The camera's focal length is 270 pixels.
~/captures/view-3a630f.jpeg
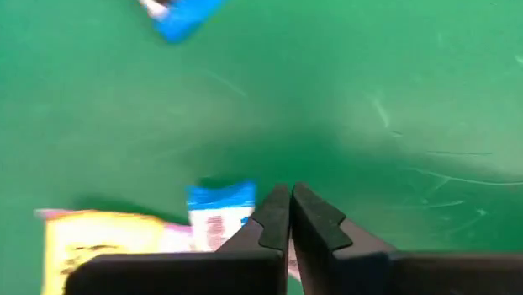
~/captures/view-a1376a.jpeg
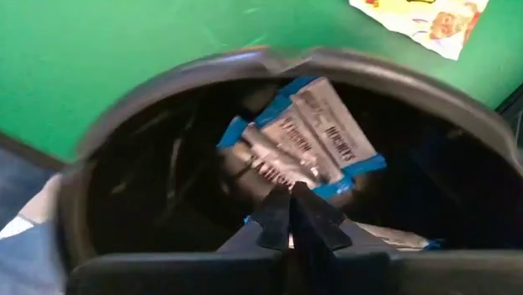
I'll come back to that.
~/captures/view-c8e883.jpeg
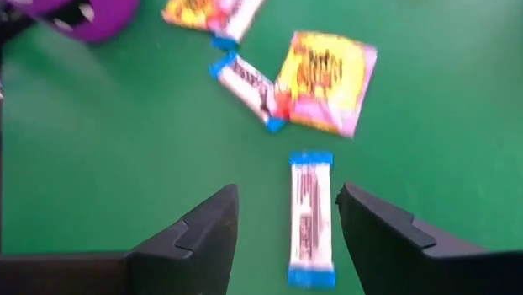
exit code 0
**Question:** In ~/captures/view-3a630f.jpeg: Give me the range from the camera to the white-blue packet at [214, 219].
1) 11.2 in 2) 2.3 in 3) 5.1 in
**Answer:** 3)

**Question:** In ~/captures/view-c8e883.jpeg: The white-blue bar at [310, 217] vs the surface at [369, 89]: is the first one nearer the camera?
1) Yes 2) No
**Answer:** 1)

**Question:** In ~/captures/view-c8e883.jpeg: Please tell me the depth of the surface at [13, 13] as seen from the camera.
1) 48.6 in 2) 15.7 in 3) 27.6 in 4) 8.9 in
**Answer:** 2)

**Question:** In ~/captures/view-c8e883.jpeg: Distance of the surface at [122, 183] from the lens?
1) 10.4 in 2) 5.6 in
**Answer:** 1)

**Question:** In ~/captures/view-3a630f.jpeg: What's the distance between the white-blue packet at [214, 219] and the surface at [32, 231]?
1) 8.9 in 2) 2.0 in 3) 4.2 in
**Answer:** 3)

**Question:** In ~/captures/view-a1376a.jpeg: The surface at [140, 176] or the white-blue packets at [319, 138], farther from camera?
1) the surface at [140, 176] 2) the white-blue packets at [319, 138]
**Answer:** 2)

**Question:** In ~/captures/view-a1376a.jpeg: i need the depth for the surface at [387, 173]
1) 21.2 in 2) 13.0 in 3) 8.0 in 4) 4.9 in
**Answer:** 3)

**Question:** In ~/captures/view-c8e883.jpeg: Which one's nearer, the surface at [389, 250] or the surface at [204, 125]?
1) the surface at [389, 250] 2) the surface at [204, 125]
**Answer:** 1)

